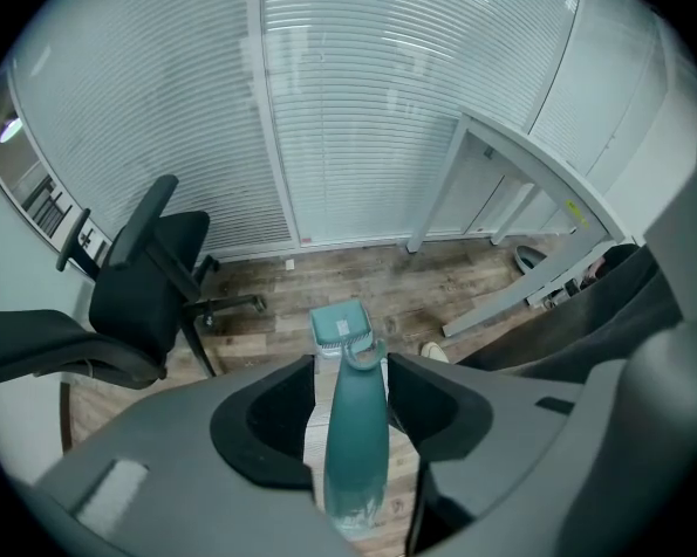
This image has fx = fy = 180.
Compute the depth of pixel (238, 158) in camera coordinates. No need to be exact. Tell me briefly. 48 centimetres.
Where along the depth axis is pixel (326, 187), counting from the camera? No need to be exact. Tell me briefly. Depth: 66 centimetres.
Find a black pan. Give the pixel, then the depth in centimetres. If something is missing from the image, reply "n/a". n/a
